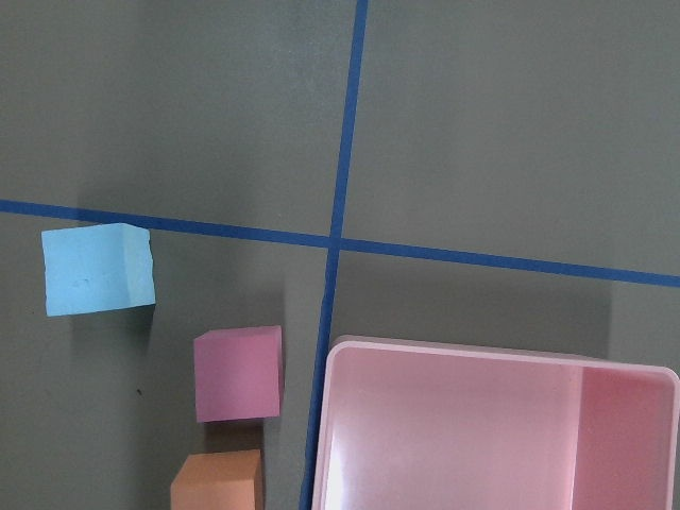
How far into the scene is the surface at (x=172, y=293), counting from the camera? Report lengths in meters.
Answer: 0.415m
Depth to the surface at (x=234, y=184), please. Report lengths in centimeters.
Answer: 41.9cm
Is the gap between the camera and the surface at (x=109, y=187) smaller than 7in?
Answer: No
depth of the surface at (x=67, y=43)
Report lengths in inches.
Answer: 16.2in
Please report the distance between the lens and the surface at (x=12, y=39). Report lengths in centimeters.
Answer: 40.7cm
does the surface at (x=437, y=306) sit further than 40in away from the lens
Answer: No
